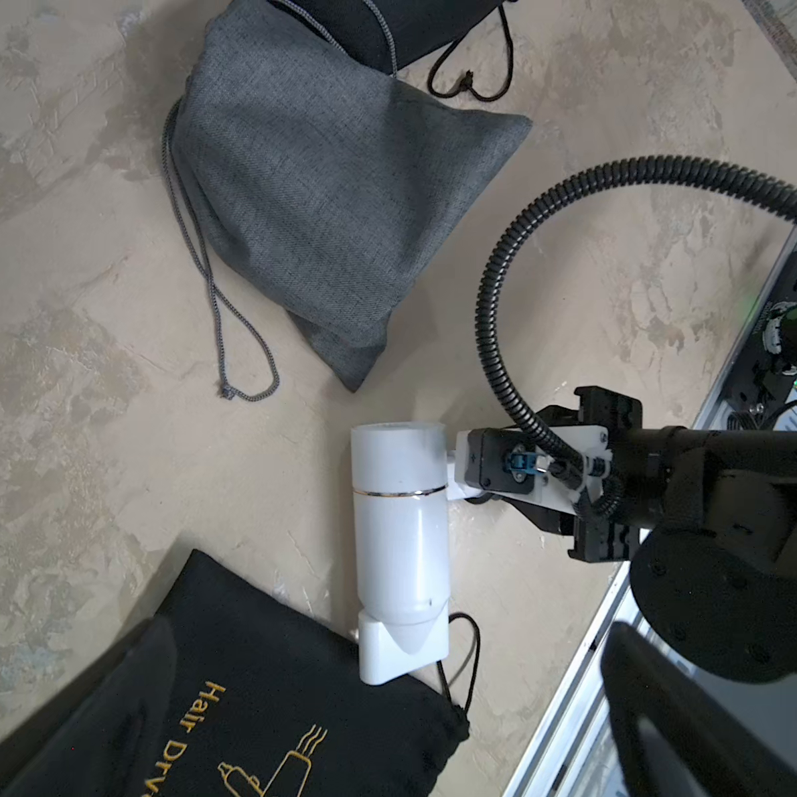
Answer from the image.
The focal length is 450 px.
The flat black pouch at (222, 710) would fall on which page of a book spread, right or left, if the image is printed as-is?
=> left
If a laser pointer's dot moved from the flat black pouch at (222, 710) to the white hair dryer on a screen displaying this picture, would it travel right or left?
=> right
